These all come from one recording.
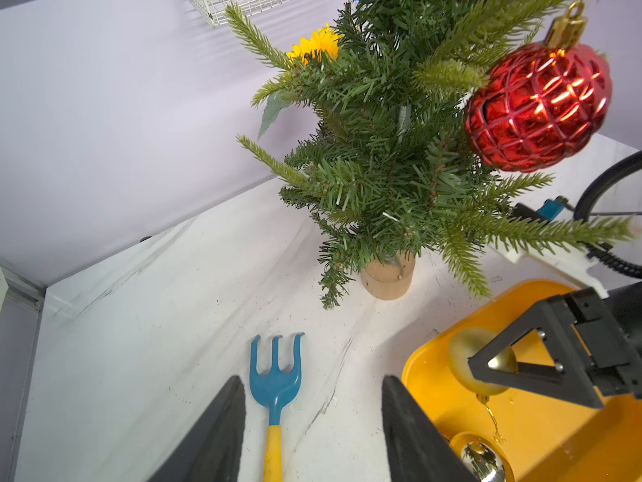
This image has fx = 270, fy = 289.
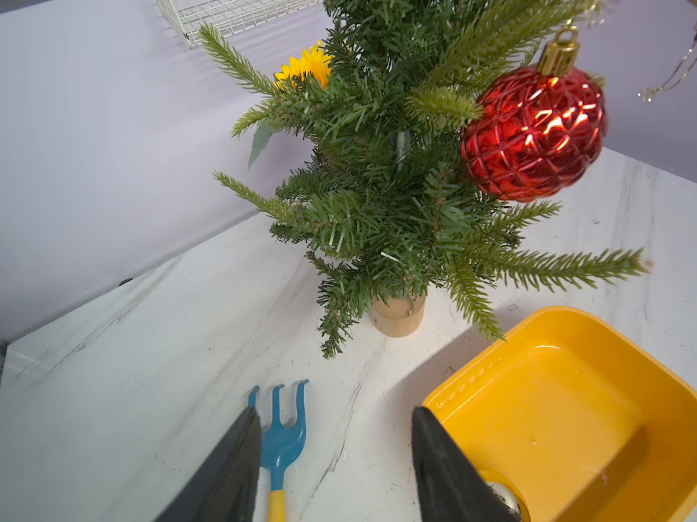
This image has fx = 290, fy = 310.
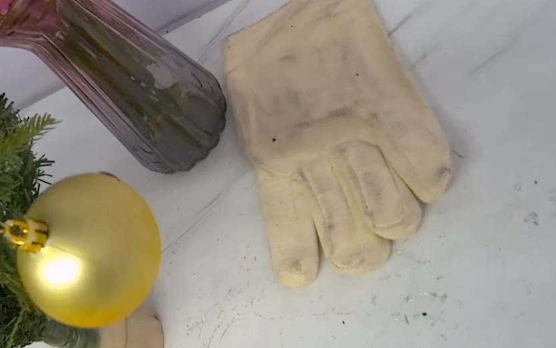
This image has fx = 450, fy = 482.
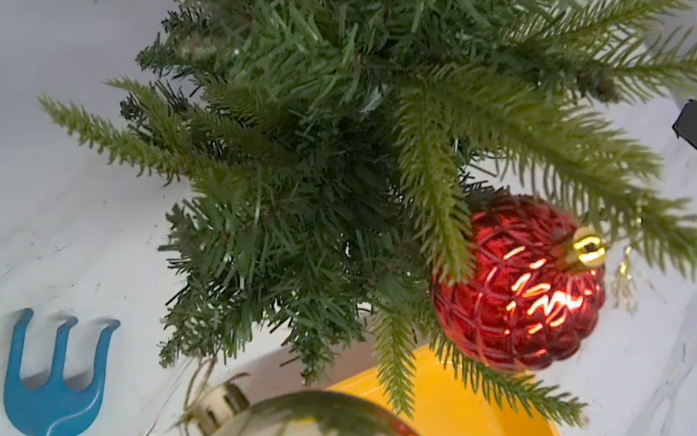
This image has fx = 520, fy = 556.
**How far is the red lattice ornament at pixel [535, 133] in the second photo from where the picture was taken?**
Its depth is about 124 millimetres.

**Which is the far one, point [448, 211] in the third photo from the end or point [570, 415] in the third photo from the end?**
I'd go with point [570, 415] in the third photo from the end.

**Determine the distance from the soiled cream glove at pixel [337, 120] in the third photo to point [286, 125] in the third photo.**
Straight line: 41 millimetres.

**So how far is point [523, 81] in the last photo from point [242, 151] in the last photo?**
About 167 millimetres, straight-line.

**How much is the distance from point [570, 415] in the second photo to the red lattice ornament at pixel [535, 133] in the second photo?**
Around 335 millimetres.

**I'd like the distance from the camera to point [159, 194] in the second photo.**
It's about 506 millimetres away.

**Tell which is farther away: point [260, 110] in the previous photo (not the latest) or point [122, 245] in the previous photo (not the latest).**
Point [260, 110] in the previous photo (not the latest) is further.

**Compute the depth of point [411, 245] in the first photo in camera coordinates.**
Depth: 180 millimetres.

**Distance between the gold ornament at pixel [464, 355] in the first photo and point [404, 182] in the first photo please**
Looks like 167 millimetres.

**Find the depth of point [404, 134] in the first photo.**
250 millimetres from the camera.

